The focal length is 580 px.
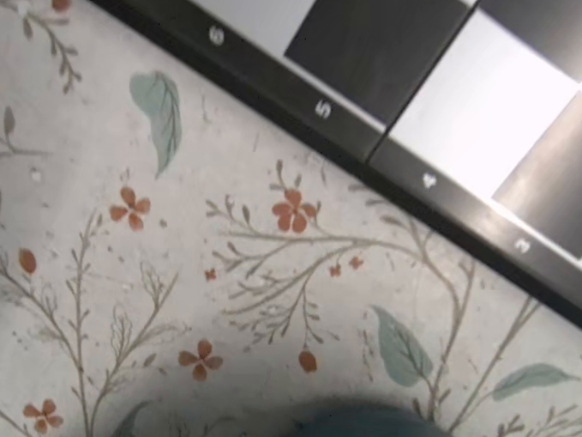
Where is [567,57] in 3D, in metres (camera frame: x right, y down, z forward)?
(0.064, -0.036, 0.151)

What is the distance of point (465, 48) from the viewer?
0.148 metres

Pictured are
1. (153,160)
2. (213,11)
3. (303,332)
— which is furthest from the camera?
(303,332)

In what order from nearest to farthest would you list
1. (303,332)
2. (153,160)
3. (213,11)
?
(213,11) < (153,160) < (303,332)

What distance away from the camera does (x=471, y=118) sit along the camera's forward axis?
0.505 ft

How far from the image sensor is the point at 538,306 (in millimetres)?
193

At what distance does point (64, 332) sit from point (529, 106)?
15.1cm

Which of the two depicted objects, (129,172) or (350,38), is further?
(129,172)

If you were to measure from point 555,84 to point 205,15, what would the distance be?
8.6cm

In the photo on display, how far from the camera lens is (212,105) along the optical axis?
0.163 metres

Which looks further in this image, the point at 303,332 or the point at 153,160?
the point at 303,332

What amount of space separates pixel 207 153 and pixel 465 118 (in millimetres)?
69

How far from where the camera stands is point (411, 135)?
15.4 centimetres

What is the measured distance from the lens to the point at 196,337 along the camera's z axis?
0.189 meters

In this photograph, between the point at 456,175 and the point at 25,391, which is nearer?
the point at 456,175

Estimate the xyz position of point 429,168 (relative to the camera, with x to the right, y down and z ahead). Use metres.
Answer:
(0.034, -0.012, 0.158)

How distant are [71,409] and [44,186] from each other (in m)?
0.078

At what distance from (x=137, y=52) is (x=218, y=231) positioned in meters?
0.054

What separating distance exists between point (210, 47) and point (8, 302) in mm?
105

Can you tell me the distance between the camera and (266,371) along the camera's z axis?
7.66 inches

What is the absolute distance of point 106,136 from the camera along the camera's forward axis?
0.537ft

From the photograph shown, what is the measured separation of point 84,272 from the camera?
0.583 feet

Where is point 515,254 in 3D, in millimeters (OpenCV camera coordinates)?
(59, 9, 168)
